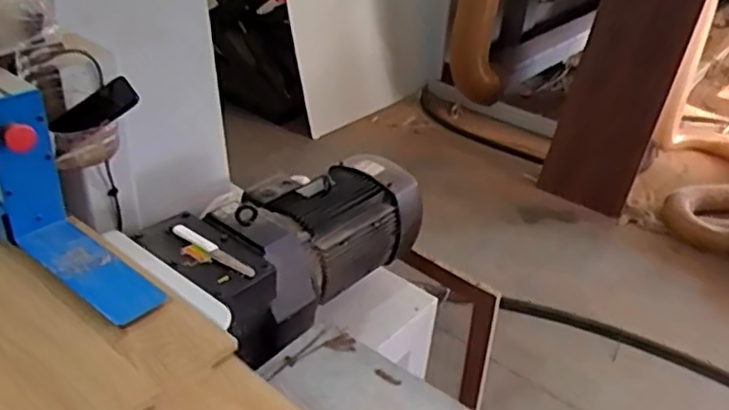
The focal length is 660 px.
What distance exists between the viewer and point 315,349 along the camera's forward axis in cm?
102.3

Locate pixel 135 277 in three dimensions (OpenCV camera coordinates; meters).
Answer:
(-0.334, 0.107, 0.959)

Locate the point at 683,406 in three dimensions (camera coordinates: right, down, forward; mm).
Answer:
(984, 622, 2024)

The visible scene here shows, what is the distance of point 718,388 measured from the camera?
6.733 feet

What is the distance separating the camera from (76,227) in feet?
3.286

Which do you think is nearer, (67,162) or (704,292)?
(67,162)

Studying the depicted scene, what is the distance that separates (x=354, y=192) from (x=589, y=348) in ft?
3.917

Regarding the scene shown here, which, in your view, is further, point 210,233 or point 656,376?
point 656,376

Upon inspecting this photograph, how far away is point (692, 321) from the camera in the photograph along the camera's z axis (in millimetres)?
2335

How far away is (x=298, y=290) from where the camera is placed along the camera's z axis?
3.705 feet

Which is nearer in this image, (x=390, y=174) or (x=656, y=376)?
(x=390, y=174)

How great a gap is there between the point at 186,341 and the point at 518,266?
178.8 cm

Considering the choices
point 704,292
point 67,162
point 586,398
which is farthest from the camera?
point 704,292

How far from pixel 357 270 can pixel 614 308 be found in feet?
4.718

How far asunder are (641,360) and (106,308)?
177.2 centimetres

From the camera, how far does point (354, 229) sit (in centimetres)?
125.5

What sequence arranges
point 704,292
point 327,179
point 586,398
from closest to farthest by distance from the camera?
point 327,179 < point 586,398 < point 704,292

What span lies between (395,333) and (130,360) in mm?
624

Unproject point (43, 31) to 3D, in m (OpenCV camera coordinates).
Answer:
(-0.483, -0.260, 0.986)

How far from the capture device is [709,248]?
2.560 metres

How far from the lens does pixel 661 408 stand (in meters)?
2.030

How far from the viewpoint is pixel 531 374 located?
2079 millimetres

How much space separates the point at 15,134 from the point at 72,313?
25.4 centimetres
